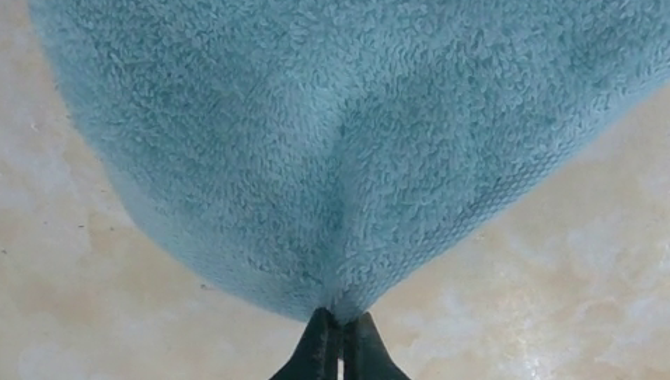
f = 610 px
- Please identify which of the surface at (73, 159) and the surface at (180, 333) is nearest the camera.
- the surface at (73, 159)
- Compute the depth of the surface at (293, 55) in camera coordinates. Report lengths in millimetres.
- ~141 millimetres
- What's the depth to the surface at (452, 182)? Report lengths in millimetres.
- ~139 millimetres
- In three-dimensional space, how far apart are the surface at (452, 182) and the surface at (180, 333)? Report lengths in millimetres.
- ~101 millimetres
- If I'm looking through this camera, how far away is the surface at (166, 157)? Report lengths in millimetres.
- ~149 millimetres
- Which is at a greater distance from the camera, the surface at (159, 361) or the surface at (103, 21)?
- the surface at (159, 361)
